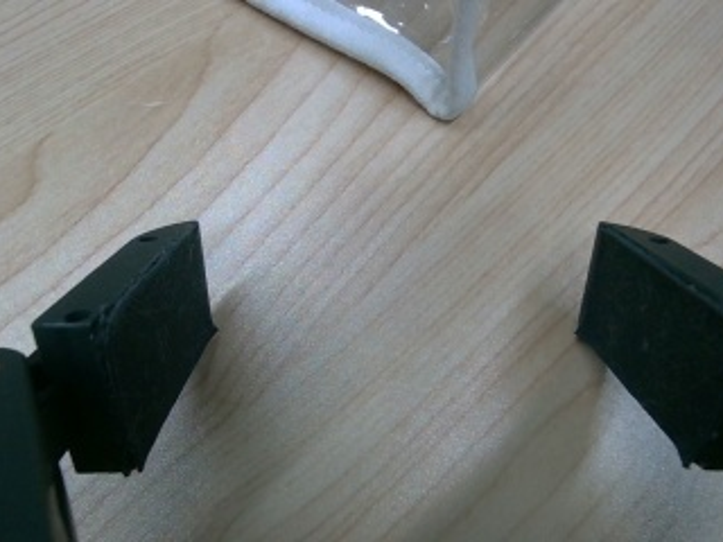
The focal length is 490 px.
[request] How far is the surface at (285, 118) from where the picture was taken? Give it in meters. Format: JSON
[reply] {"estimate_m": 0.126}
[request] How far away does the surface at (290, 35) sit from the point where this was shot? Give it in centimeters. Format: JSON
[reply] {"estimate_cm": 13.8}
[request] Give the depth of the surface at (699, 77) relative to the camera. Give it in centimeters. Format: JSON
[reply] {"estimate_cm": 13.2}
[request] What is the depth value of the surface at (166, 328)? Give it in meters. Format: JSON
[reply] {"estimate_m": 0.078}
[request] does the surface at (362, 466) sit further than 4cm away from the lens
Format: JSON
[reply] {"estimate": true}
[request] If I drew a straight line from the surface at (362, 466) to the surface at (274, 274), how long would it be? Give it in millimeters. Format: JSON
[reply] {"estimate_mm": 44}
